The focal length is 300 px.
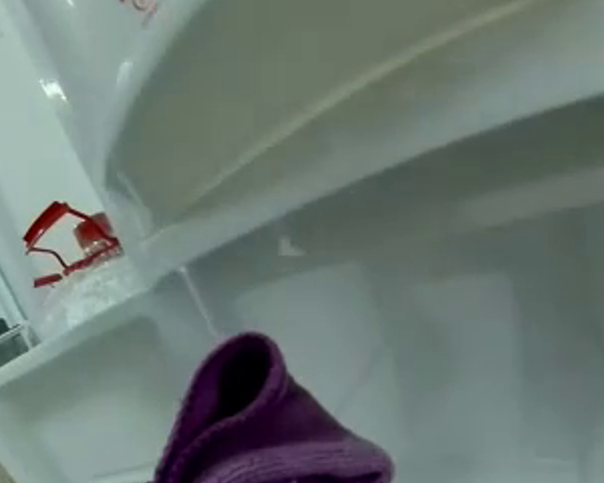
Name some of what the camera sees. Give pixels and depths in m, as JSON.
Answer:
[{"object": "purple cloth", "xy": [240, 457], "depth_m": 0.070}]

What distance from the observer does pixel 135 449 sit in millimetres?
222

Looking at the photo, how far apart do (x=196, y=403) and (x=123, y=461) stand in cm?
26.7

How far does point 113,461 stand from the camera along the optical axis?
0.218 m

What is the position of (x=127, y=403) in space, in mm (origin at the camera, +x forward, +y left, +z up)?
(220, 155, -147)

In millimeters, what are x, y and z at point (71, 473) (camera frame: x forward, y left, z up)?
(208, 248, -260)

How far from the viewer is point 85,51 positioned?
0.156 m

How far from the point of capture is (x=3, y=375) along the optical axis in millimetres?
170

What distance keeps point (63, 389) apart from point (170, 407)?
0.116 meters

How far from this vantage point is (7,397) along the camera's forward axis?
183mm

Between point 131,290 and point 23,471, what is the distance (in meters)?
0.295

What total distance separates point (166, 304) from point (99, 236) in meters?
0.213

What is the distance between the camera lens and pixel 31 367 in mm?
185

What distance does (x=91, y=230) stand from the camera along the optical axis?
327 millimetres

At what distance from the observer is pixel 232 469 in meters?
0.066
